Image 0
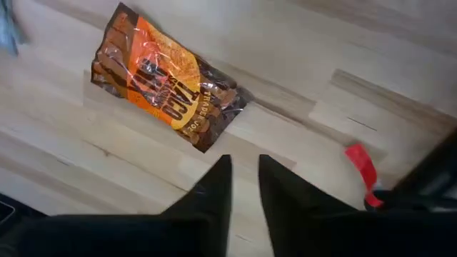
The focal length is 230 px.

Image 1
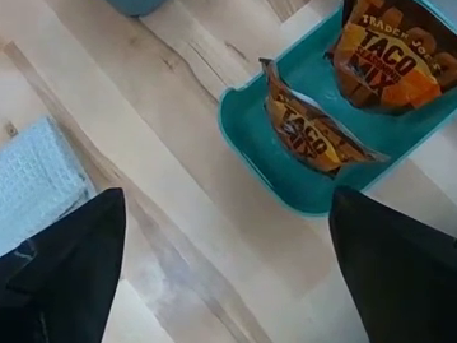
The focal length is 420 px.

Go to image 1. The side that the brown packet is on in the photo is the right.
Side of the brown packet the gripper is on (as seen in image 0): right
